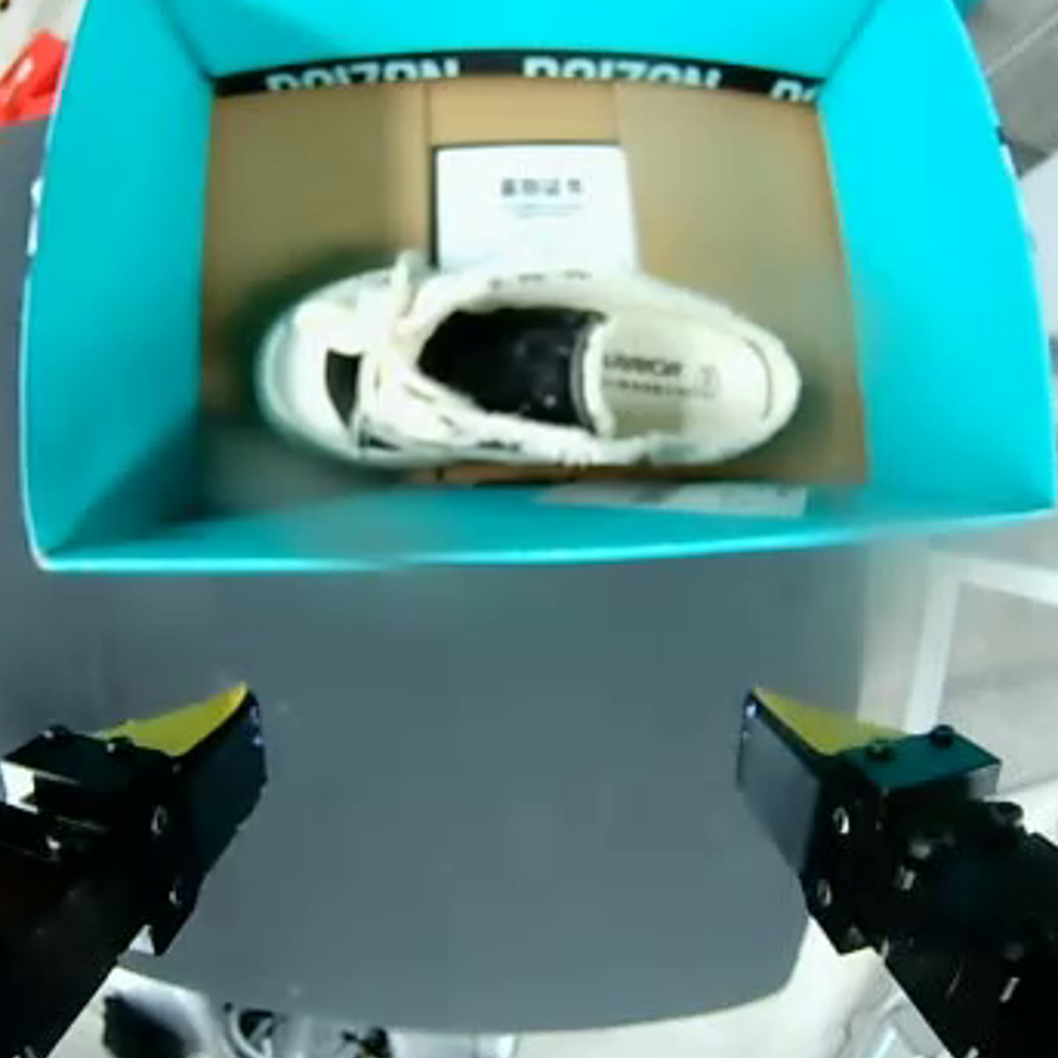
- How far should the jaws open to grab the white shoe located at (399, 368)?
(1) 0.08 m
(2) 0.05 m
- (1) 0.08 m
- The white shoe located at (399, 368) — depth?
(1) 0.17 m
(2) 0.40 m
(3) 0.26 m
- (3) 0.26 m
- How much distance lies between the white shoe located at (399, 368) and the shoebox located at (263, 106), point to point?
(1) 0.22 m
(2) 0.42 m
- (1) 0.22 m
